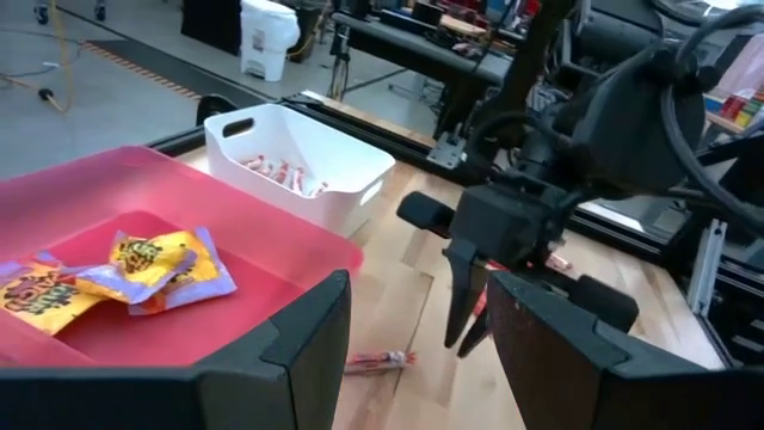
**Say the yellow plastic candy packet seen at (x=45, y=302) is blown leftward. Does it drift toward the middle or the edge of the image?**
the edge

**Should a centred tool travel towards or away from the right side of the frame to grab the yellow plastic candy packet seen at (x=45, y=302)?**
away from

